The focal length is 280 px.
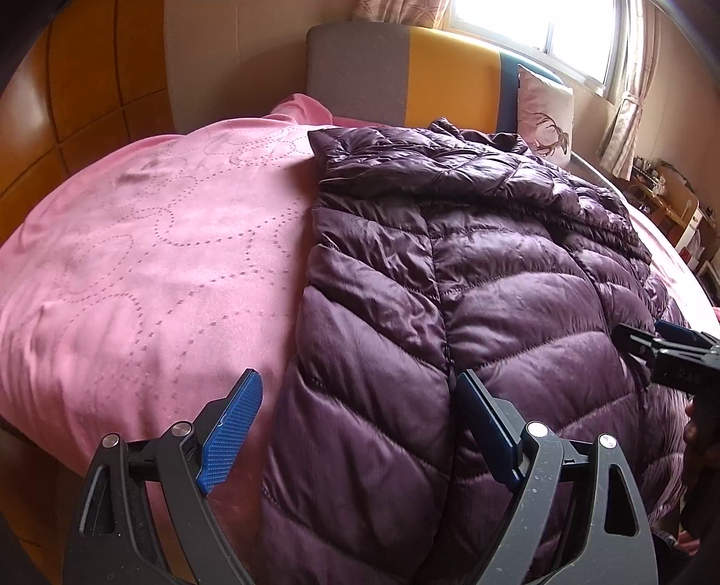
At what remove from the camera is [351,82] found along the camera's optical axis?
0.80 meters

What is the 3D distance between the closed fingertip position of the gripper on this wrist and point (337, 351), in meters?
0.02

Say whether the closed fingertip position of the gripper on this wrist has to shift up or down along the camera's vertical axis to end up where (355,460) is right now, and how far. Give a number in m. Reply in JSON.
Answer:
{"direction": "down", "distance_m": 0.022}

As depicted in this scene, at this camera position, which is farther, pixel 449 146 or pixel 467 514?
pixel 449 146

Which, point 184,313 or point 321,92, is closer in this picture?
point 184,313

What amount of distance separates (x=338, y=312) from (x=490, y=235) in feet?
0.40

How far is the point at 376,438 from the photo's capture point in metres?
0.10

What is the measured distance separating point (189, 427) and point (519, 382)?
12.8 centimetres

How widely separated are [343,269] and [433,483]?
110 mm

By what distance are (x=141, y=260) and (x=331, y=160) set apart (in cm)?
19.6

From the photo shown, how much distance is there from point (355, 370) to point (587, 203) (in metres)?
0.33

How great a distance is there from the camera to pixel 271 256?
18.5 cm

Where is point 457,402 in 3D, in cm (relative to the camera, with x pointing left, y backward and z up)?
(-4.0, -10.4, -4.1)

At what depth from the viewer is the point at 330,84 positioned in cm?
80.4

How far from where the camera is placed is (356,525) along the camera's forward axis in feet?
0.25

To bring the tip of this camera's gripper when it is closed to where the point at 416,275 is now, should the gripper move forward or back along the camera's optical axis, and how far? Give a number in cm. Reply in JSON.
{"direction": "forward", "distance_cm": 2.4}

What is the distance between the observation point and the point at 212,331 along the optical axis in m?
0.14

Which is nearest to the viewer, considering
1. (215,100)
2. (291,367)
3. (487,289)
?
(291,367)

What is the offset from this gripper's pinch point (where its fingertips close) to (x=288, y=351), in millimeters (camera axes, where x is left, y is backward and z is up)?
(36, -5, 11)

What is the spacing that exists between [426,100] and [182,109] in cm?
130.8

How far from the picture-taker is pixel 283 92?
1.02 m

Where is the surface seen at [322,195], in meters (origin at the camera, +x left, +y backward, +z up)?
(0.030, -0.211, 0.087)

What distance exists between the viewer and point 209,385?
0.12m

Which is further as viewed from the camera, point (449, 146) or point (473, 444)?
point (449, 146)

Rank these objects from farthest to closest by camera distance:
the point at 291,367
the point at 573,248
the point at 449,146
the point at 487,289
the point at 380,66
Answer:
the point at 380,66
the point at 449,146
the point at 573,248
the point at 487,289
the point at 291,367

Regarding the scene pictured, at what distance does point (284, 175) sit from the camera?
278mm

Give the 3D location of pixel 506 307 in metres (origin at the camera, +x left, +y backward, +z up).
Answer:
(-0.078, -0.135, -0.002)
